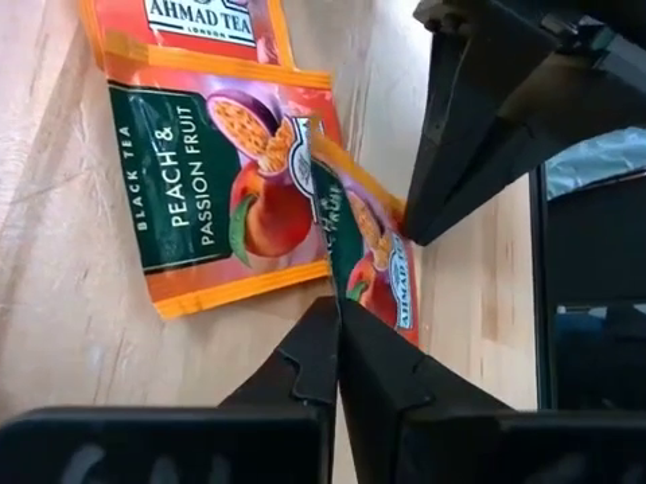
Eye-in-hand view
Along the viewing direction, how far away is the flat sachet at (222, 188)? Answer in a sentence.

That's 109 millimeters.

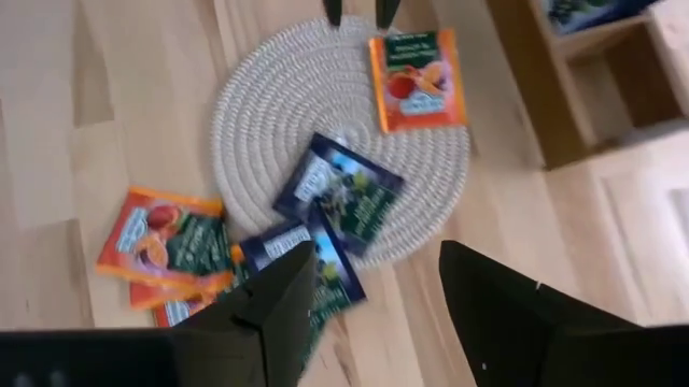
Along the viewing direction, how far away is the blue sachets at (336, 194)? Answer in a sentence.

That's 252 millimeters.

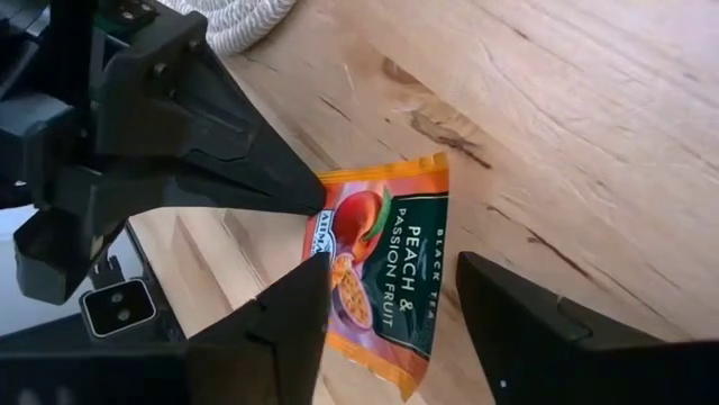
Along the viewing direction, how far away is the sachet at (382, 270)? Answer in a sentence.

That's 120 millimeters.

